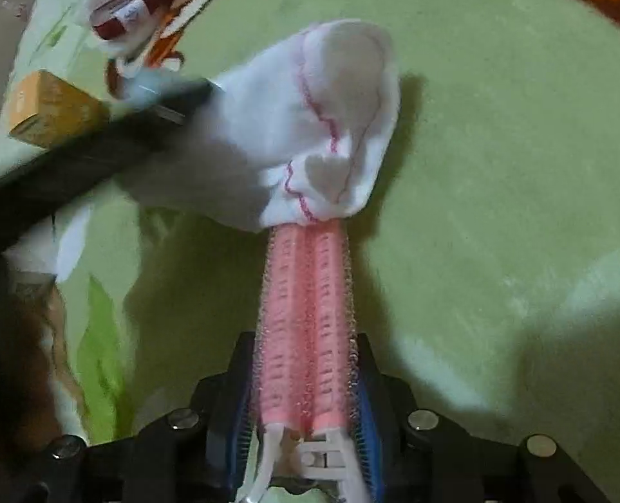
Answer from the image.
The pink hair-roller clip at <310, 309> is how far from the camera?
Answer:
About 0.109 m from the camera.
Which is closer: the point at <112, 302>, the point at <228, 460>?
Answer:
The closer one is the point at <228, 460>.
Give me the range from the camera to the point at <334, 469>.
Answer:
Somewhere near 0.077 m.
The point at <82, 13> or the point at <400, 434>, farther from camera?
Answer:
The point at <82, 13> is the more distant one.
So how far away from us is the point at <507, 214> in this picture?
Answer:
Approximately 0.112 m.
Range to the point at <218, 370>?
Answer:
I'd estimate 0.170 m.
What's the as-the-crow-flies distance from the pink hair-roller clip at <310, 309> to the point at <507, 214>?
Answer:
0.067 m or so.
